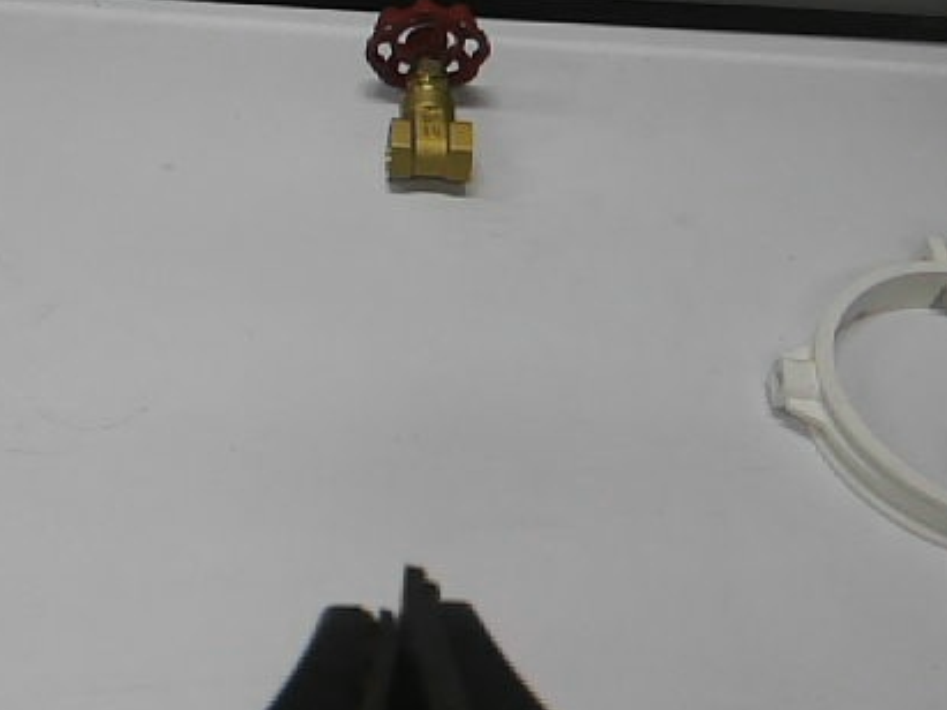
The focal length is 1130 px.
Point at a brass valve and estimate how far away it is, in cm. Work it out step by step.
Position in the image: (429, 44)
Opposite edges: (422, 175), (429, 0)
Apparent size = √((429 - 422)² + (175 - 0)²) = 175 px
Real size ≈ 7.4 cm
Distance from the camera = focal length · real size / apparent size = 1130 · 7.4 / 175 = 47.8 cm
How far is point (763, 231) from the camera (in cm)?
46.5
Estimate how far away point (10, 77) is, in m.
0.490
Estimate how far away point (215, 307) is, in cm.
41.9
